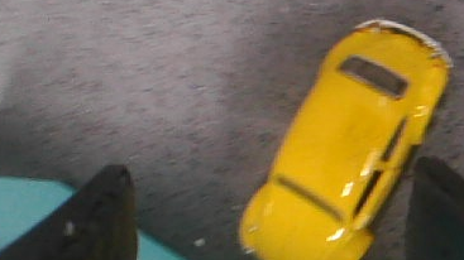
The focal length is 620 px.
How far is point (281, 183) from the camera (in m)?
0.225
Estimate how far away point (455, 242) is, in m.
0.091
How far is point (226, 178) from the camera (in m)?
0.268
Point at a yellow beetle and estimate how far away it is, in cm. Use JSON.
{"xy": [363, 116], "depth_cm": 21.6}
